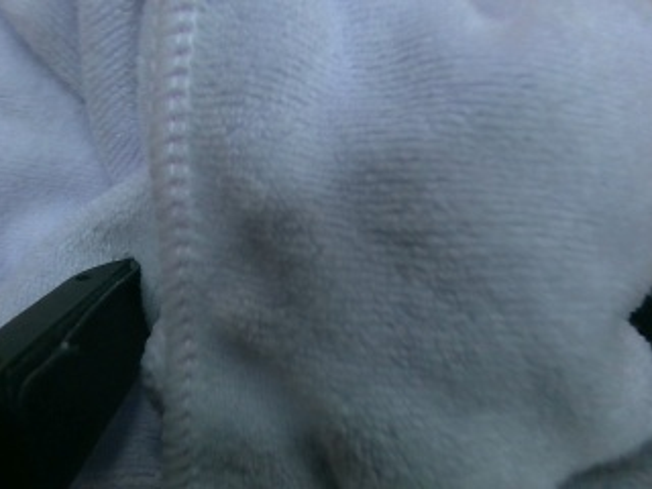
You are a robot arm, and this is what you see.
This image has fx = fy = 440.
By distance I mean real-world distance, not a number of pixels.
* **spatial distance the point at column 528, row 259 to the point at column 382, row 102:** 3.2 cm
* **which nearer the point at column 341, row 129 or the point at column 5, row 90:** the point at column 341, row 129
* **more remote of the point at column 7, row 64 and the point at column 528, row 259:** the point at column 7, row 64
